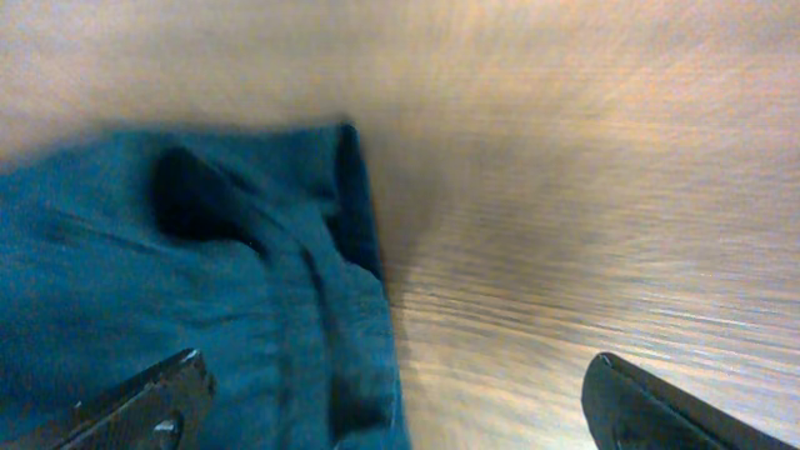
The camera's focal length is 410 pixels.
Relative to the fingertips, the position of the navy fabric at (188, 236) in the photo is higher.
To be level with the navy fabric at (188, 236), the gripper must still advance 90 millimeters.
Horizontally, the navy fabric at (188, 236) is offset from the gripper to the left.
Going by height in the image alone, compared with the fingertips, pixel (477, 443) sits lower.
